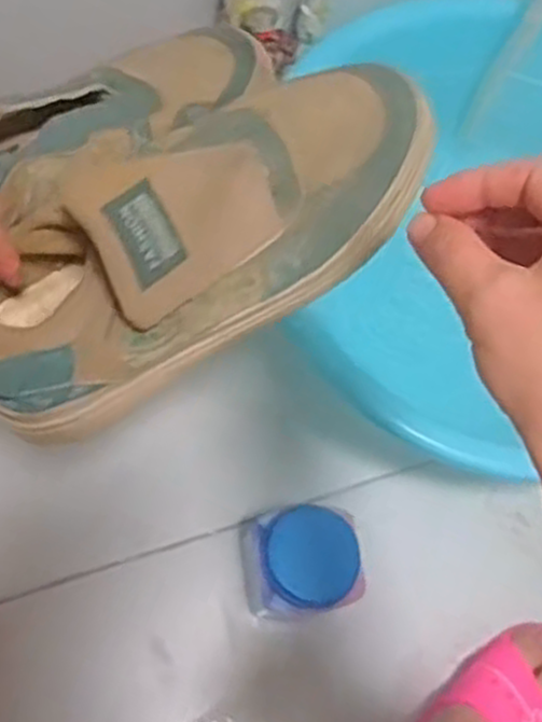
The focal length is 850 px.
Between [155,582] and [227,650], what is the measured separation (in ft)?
0.28

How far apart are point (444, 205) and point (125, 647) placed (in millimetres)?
559

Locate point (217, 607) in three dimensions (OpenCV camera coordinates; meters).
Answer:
(-0.051, 0.216, 0.767)

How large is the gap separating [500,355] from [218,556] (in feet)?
1.75

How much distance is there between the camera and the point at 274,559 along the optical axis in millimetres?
680

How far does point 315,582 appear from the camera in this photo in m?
0.68

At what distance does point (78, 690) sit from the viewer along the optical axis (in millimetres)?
741

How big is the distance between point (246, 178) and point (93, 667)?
51.1cm

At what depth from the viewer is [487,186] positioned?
32.3cm

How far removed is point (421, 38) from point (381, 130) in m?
0.45

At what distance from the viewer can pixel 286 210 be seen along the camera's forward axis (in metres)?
0.42

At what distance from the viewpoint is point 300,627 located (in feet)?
2.56

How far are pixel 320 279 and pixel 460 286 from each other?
12.6 centimetres

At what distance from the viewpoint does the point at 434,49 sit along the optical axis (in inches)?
32.66

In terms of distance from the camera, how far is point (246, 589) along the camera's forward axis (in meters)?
0.77

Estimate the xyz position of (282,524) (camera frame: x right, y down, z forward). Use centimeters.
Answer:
(0.6, 12.7, 68.4)

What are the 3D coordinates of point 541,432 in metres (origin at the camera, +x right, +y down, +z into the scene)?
(0.083, 0.022, 0.278)

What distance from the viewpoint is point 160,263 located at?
1.215ft
